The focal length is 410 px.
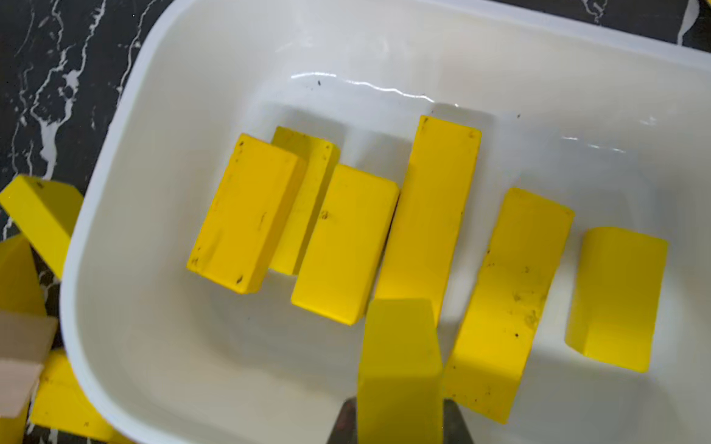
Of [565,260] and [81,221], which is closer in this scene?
[81,221]

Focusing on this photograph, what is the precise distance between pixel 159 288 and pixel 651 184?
0.22 m

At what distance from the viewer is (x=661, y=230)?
0.566ft

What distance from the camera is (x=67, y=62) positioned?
0.24m

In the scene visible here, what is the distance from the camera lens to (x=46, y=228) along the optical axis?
20.0 cm

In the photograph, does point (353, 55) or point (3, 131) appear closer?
point (353, 55)

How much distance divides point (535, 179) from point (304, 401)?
13.8 centimetres

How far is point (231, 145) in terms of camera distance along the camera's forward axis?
0.683ft

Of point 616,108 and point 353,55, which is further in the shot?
point 353,55

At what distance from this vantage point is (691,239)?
0.16m

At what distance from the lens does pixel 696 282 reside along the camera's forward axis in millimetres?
159

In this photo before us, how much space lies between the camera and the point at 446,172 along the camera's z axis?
17.8 centimetres

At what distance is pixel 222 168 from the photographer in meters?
0.21

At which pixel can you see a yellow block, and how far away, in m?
(400, 373), 0.075 m

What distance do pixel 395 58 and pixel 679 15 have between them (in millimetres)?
148

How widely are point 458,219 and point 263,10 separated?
11.4cm

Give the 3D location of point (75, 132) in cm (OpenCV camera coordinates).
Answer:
(-14.7, -4.6, 23.6)

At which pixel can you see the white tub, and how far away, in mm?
[130, 171], 163 mm

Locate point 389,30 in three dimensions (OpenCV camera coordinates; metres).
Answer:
(0.014, -0.073, 0.160)
